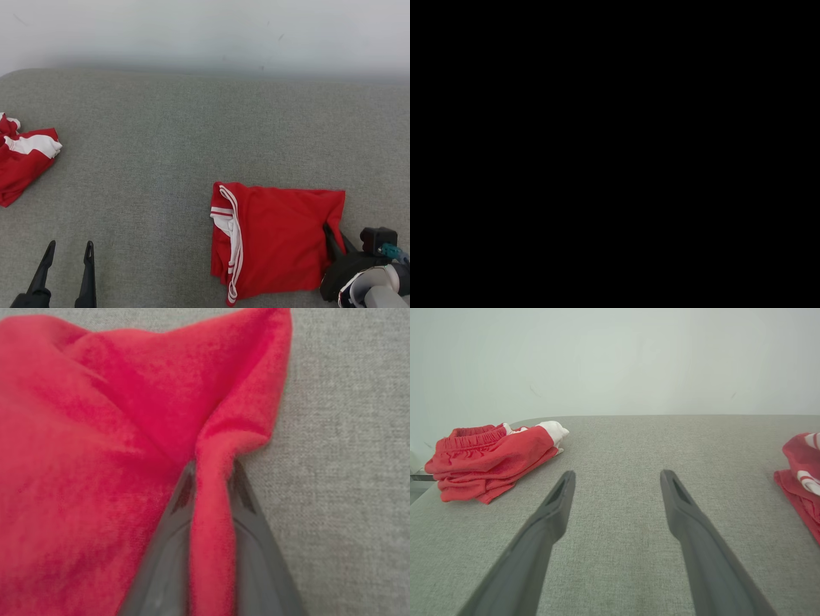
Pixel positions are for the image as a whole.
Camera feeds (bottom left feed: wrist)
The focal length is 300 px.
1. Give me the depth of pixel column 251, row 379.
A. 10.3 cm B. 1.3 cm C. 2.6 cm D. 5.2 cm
A
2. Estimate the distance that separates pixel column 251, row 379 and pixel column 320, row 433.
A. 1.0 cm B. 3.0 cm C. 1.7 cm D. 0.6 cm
B
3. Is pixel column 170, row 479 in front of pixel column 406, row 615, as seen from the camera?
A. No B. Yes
A
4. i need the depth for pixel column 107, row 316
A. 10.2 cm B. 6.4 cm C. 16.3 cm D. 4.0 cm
C
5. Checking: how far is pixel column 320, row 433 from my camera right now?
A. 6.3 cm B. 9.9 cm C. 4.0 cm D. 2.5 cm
B
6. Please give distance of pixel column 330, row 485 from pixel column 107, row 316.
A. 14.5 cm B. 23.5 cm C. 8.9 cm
A
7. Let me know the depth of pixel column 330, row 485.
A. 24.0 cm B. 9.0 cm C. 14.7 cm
B
